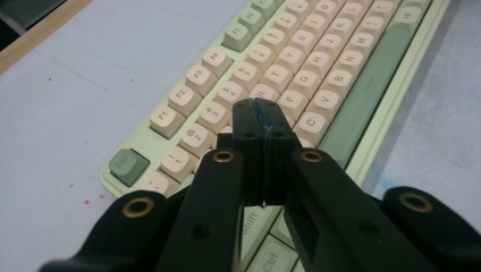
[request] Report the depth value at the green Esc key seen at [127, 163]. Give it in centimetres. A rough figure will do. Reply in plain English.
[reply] The z-distance from the camera to the green Esc key seen at [127, 163] is 15 centimetres.
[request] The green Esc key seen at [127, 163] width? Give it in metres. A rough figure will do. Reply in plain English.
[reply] To grasp the green Esc key seen at [127, 163], the gripper must open about 0.02 metres.
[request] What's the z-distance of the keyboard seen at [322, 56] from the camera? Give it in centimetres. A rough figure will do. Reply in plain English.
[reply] The keyboard seen at [322, 56] has a depth from the camera of 17 centimetres.
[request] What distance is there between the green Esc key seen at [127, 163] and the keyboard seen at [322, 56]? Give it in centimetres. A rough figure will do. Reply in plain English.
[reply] The estimated distance from the keyboard seen at [322, 56] to the green Esc key seen at [127, 163] is 14 centimetres.
